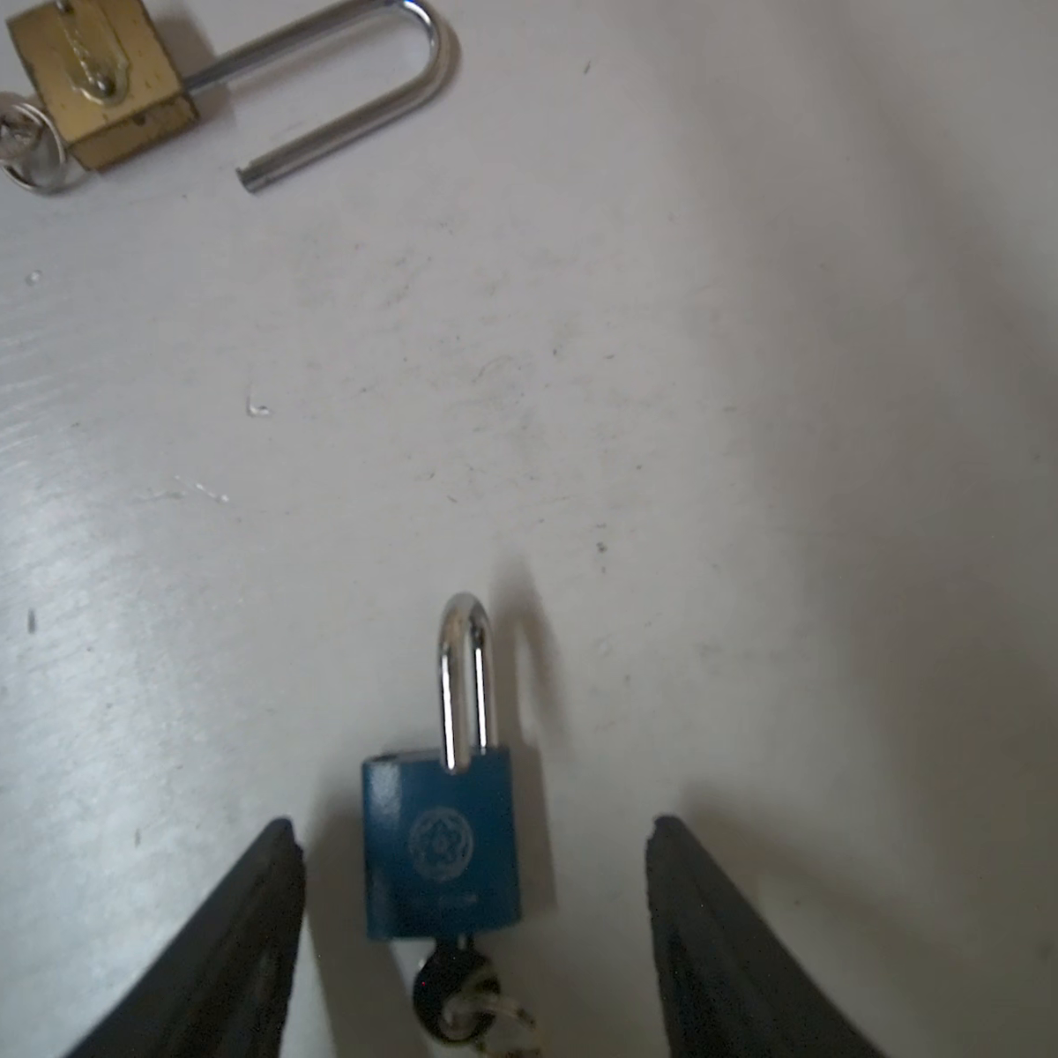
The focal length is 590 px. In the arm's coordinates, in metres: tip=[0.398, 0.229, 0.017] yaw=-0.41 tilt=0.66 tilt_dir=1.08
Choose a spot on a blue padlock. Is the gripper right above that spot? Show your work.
Blue padlock: pixel (440, 852)
Where the gripper would land: (470, 853)
Gap right in the picture: about -0.004 m
Gap up in the picture: about 0.000 m
Picture right, in the arm's axes = (cos(yaw), sin(yaw)) = (cos(-0.41), sin(-0.41)) = (0.917, -0.399)
Picture up, in the arm's axes = (-sin(yaw), cos(yaw)) = (0.399, 0.917)
Move = gap right * picture right + gap up * picture up = -0.004 * (0.917, -0.399) + 0.000 * (0.399, 0.917) = (-0.004, 0.002) m
Goal = tip + move = (0.398, 0.229) + (-0.004, 0.002) = (0.394, 0.231) m
Distance to move = sqrt((-0.004)^2 + 0.002^2) = 0.004 m
Lined up (within 0.02 m)? 0.004 < 0.02, so yes
